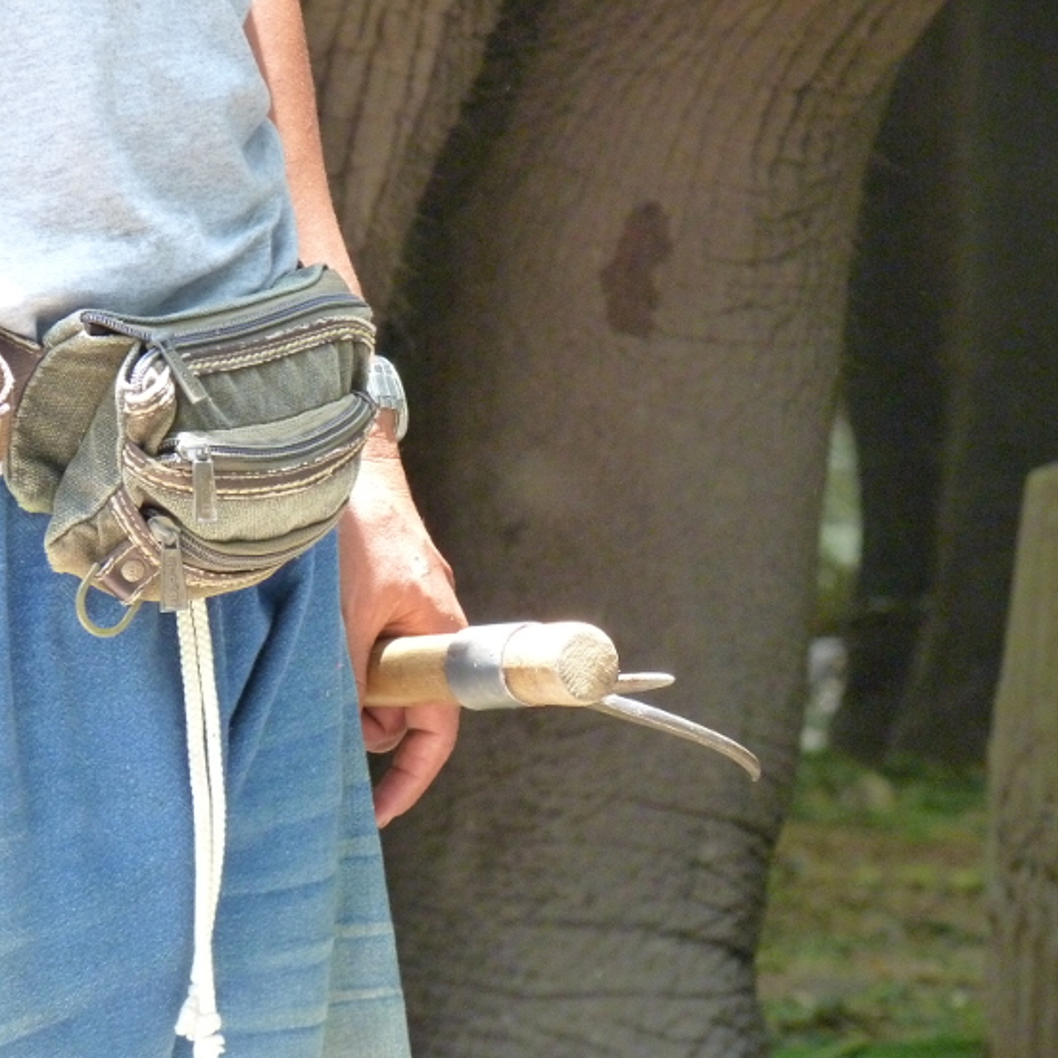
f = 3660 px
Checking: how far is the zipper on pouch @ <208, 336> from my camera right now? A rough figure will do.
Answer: approx. 172 cm
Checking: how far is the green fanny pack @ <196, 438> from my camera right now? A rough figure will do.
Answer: approx. 169 cm
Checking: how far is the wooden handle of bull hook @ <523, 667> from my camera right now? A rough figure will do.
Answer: approx. 179 cm
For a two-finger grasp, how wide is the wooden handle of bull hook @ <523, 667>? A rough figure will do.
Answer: approx. 3 cm
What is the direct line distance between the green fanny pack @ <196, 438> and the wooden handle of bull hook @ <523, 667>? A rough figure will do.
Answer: approx. 21 cm
